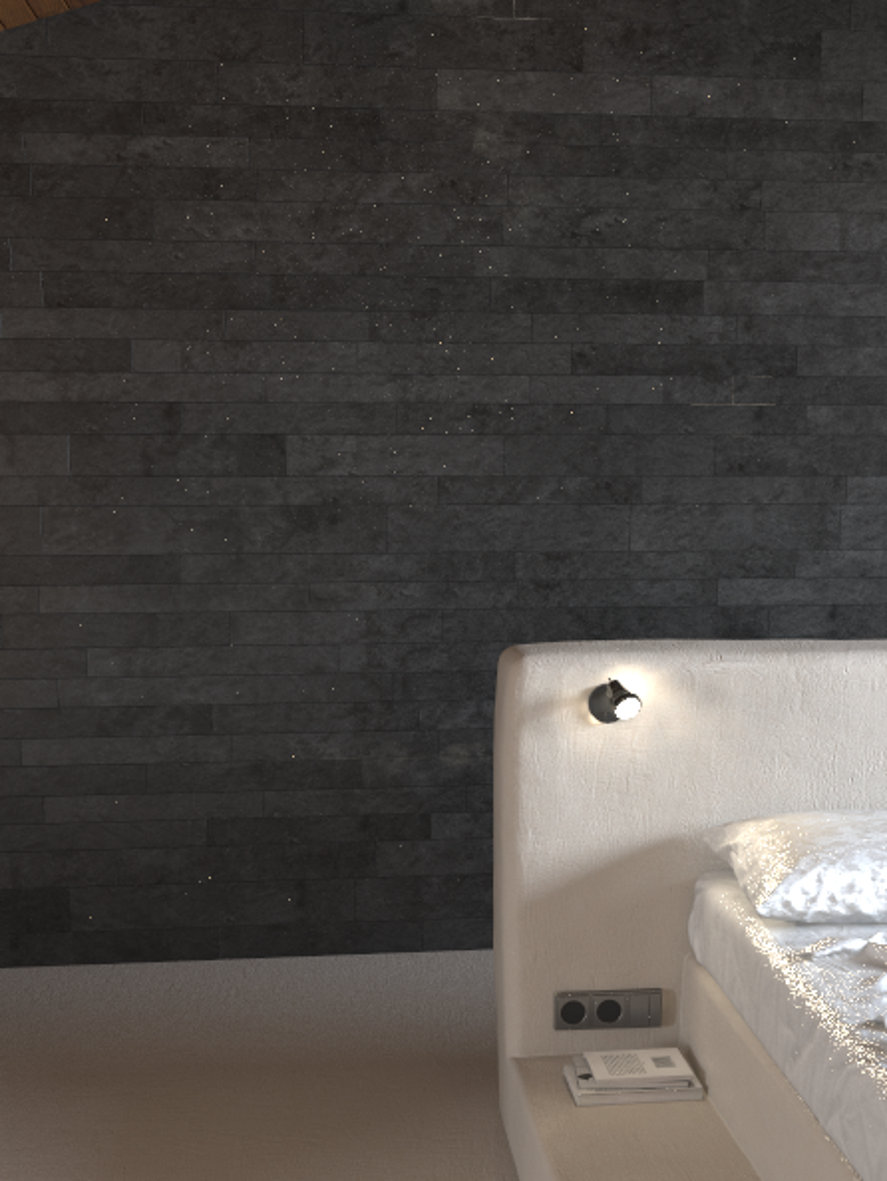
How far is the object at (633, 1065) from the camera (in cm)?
376.4
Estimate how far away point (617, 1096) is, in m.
3.749
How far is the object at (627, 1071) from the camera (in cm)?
376.8
